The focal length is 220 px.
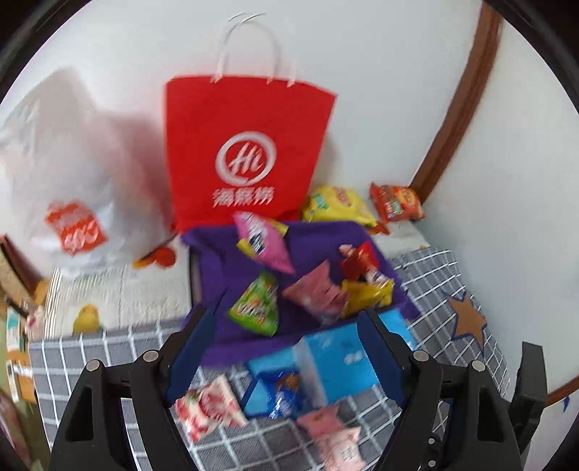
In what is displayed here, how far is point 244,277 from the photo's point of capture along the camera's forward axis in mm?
342

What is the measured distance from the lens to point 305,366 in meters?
0.237

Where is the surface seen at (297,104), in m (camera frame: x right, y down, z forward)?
(0.017, -0.194, 0.248)

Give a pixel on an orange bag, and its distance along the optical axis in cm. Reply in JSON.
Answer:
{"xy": [396, 203], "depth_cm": 54.3}

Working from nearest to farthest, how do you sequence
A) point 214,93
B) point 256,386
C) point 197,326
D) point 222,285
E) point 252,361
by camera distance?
1. point 197,326
2. point 214,93
3. point 256,386
4. point 252,361
5. point 222,285

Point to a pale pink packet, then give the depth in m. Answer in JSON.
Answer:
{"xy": [335, 435], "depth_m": 0.186}

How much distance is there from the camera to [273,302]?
0.919 feet

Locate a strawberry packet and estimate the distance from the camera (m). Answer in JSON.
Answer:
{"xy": [208, 408], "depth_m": 0.190}

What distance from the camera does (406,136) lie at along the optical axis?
0.470 meters

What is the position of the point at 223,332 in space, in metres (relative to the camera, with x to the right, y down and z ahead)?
(-0.080, 0.106, 0.272)

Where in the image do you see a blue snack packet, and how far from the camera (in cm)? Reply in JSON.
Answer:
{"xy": [284, 395], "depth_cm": 22.3}

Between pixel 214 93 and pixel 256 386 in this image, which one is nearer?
pixel 214 93

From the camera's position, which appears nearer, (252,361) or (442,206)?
(252,361)

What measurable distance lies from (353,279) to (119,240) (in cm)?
38.2

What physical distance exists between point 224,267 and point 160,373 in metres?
0.289

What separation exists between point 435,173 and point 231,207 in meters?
0.616

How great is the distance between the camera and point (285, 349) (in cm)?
27.6

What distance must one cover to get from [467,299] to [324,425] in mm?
463

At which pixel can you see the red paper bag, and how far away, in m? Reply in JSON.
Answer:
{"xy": [246, 152], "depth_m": 0.286}

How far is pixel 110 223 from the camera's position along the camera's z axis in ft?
0.751

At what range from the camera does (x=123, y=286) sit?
0.282 meters

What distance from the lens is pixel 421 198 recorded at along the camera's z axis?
0.625 metres

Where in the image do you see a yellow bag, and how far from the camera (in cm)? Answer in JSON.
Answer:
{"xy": [338, 205], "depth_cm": 46.3}
